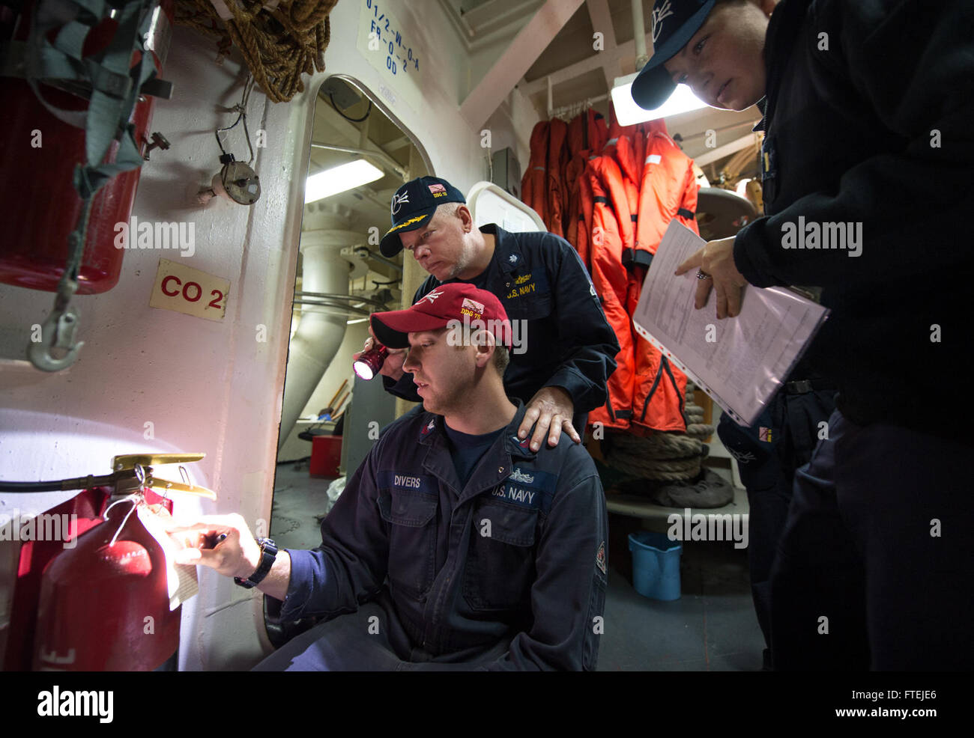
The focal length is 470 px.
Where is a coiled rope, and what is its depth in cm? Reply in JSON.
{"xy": [663, 449], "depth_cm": 207.4}
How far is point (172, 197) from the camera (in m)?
0.919
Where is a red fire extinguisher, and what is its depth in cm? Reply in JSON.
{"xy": [107, 601], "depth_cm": 59.6}
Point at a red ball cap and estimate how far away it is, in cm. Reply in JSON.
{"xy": [443, 313], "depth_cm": 95.2}
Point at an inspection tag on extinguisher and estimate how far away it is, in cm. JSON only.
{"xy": [169, 549], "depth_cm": 68.4}
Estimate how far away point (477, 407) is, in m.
0.973
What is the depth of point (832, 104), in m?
0.645
